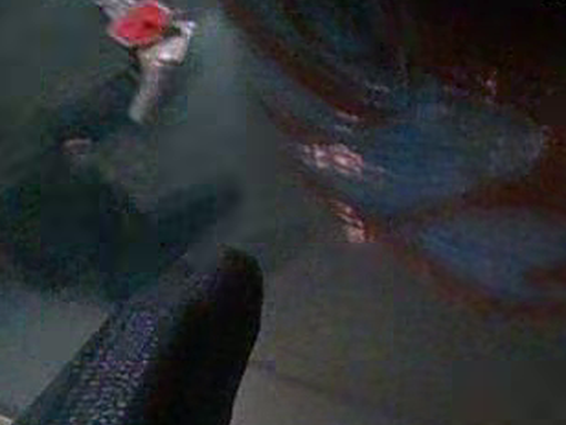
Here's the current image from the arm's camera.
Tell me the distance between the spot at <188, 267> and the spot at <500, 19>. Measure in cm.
19.9 centimeters

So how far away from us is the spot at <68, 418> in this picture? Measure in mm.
69 millimeters

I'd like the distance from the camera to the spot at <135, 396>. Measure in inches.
2.7 inches

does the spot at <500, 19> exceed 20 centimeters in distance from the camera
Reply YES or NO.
YES

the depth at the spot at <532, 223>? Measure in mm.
216 millimeters

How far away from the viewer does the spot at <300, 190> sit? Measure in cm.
23.6 centimeters

